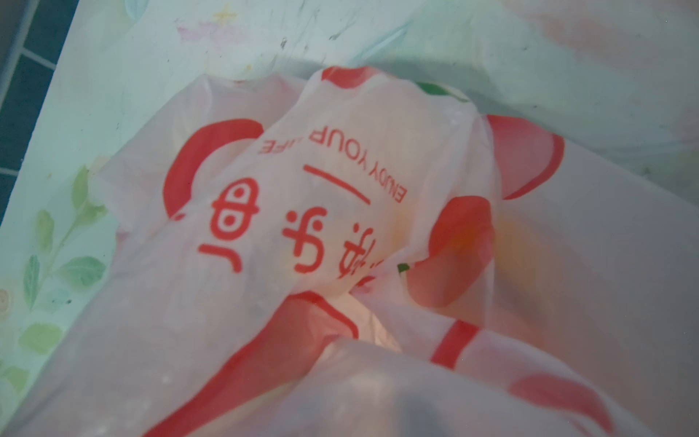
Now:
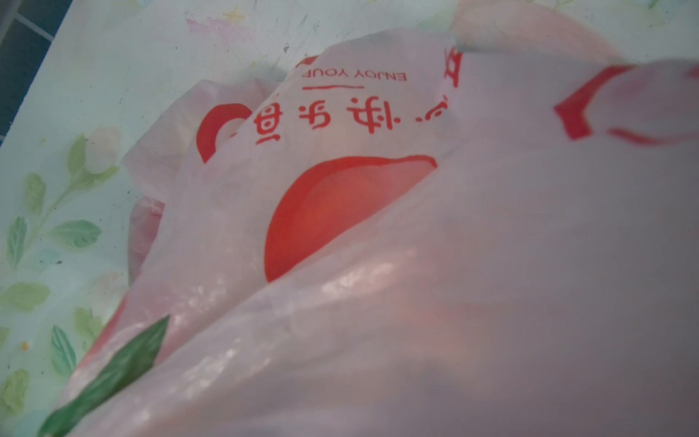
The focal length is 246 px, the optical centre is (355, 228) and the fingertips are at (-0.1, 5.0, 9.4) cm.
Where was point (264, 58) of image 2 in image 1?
[259, 58]
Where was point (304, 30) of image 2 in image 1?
[302, 18]
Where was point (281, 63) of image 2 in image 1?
[279, 62]
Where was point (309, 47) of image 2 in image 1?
[309, 39]
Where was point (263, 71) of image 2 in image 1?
[259, 73]
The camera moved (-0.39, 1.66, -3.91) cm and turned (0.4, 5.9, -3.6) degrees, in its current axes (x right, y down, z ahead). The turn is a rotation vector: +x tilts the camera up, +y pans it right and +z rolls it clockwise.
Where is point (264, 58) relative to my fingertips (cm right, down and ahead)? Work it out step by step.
Match in image 1: (259, 58)
Lens distortion: small
Corrected for the turn = (259, 58) rotated by (-0.4, -5.9, 3.6) degrees = (241, 46)
Shift in x = 241 - 264 = -23 px
Pixels from centre = 241 - 355 = -114 px
Depth = (focal length * move right - pixels from centre * move ahead) / shift = (246 * (-0.39) - (-114) * (-3.91)) / (-23) = (-95.94 - 445.74) / (-23) = -541.68 / (-23) = 23.6 cm
Right of the camera ~ -8.8 cm
Down from the camera ~ -15.3 cm
Offset = (right, down, depth) - fingertips = (-8.8, -15.3, 23.6) - (-0.1, 5.0, 9.4) = (-8.7, -20.3, 14.2) cm
If I closed now, would that point be between the fingertips? no
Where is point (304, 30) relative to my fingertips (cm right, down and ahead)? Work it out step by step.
Match in image 1: (302, 18)
Lens distortion: small, but non-square pixels can throw off triangulation
Depth by eye ~ 23.1 cm
Right of the camera ~ -4.8 cm
Down from the camera ~ -17.5 cm
Offset = (right, down, depth) - fingertips = (-4.8, -17.5, 23.1) - (-0.1, 5.0, 9.4) = (-4.7, -22.5, 13.7) cm
If I closed now, would that point be between the fingertips? no
